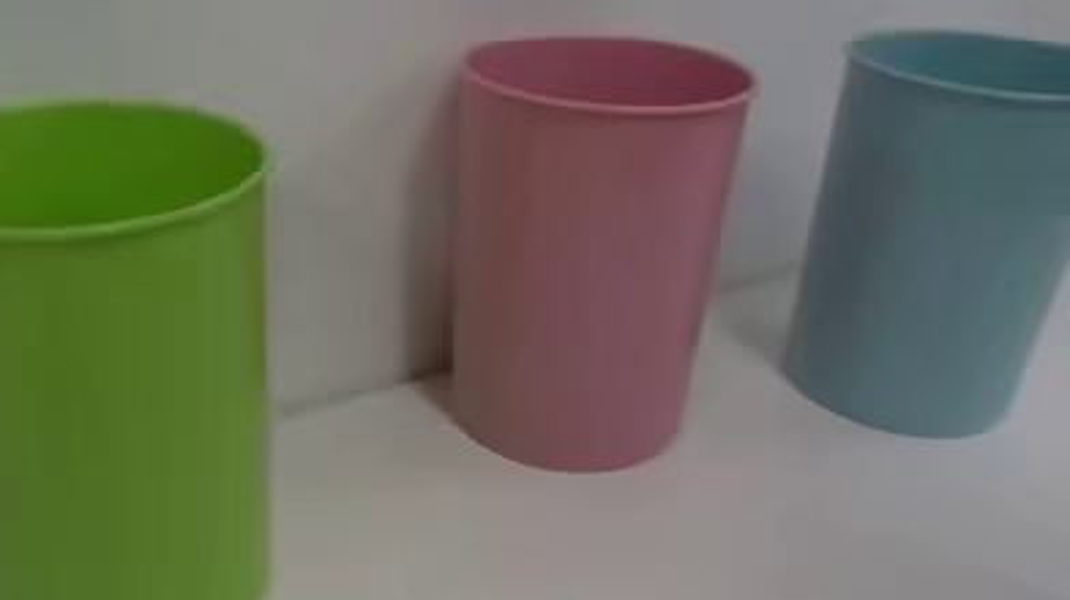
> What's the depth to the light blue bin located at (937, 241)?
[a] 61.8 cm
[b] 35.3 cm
a
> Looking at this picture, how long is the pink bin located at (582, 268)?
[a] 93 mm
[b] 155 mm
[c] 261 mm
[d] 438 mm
c
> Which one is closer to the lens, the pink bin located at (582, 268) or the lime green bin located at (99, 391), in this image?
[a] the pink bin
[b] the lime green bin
b
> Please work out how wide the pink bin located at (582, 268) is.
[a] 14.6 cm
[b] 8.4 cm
a
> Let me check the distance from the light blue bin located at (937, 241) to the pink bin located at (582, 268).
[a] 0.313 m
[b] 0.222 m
b
